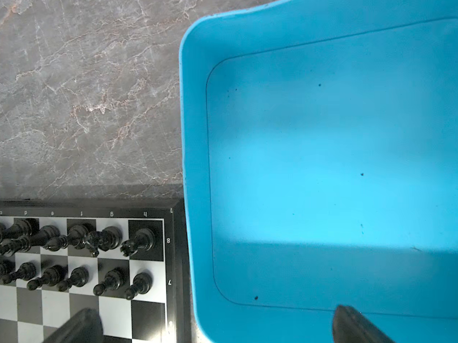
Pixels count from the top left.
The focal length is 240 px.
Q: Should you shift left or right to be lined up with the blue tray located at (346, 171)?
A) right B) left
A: A)
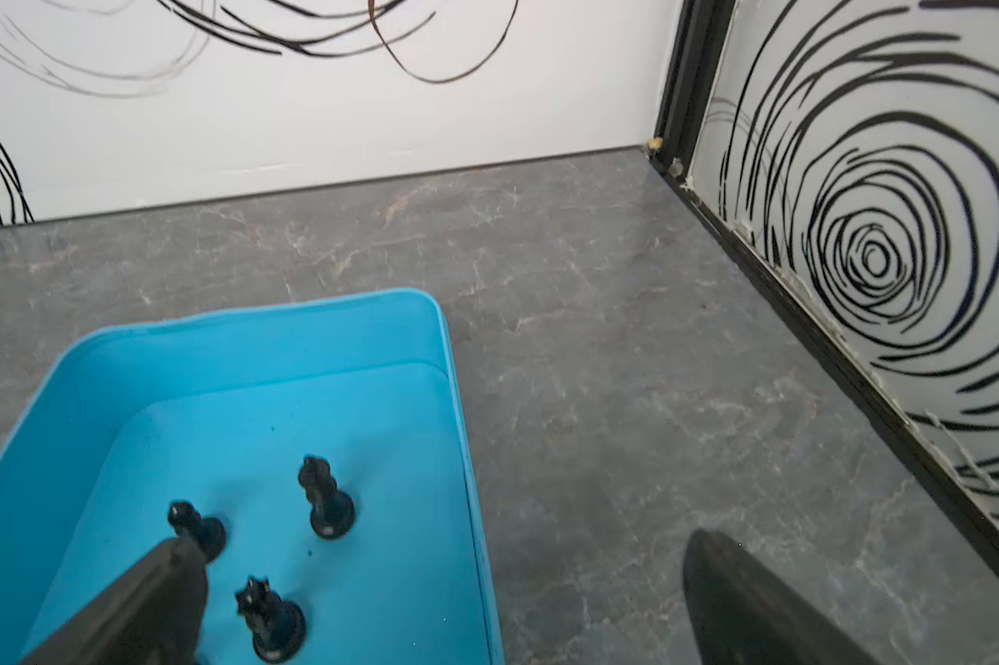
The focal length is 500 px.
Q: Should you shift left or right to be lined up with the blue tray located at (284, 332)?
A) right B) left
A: B)
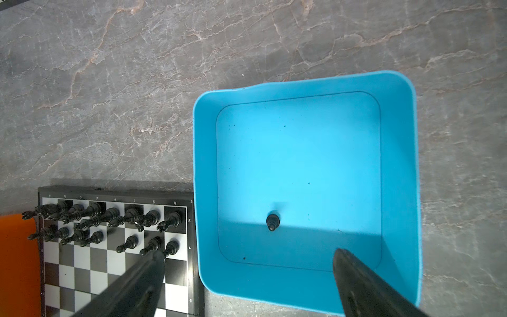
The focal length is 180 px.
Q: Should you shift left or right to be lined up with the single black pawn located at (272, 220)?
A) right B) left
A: A)
